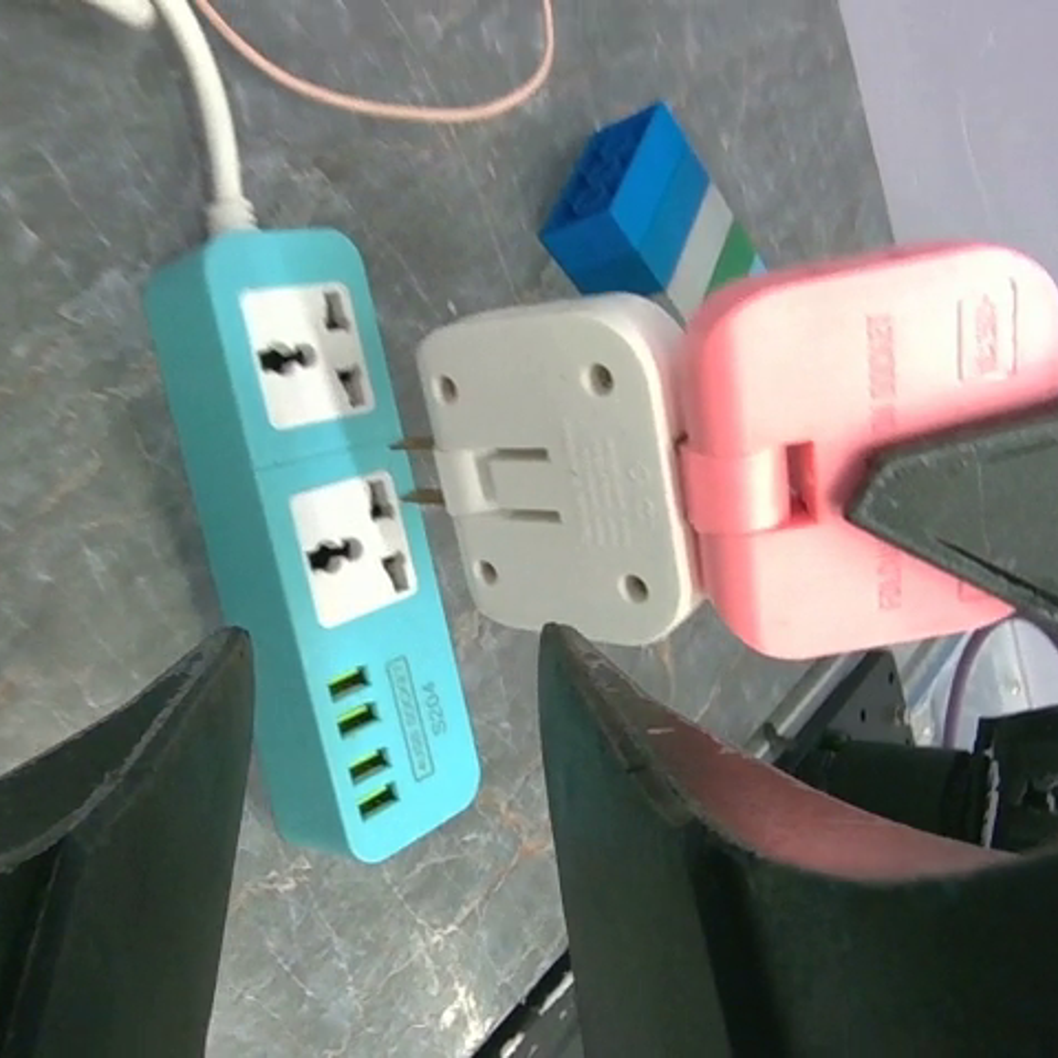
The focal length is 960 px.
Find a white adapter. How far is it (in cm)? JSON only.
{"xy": [549, 386], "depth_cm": 17.2}
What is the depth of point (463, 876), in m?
0.298
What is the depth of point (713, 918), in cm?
6.4
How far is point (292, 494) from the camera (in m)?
0.229
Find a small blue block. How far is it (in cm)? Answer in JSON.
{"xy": [627, 208], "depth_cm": 33.1}
